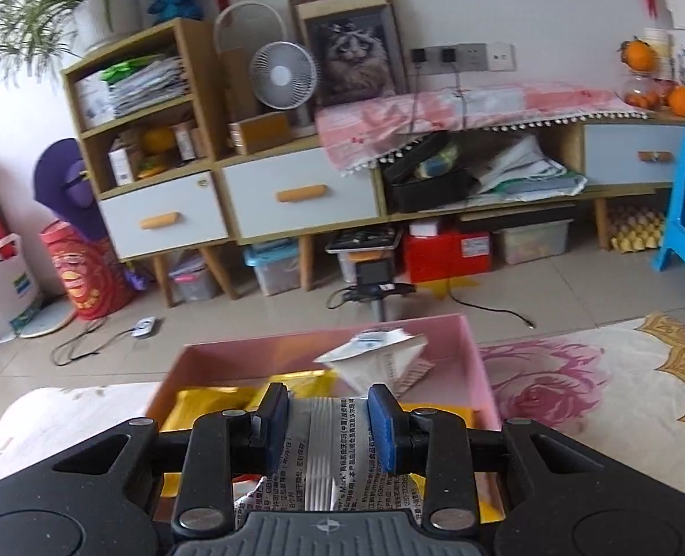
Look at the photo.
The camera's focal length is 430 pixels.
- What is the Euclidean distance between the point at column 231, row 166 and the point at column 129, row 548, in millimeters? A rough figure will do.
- About 1051 mm, straight-line.
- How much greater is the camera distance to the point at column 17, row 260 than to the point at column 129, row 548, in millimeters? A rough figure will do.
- It's 1271 mm deeper.
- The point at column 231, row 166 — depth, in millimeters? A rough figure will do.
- The depth is 1016 mm.
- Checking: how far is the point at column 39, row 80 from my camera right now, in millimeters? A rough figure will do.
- 1036 mm, roughly.
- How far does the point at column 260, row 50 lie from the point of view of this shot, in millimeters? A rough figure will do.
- Looks like 1001 mm.
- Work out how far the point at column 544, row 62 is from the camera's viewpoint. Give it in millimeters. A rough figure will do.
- Somewhere near 1084 mm.
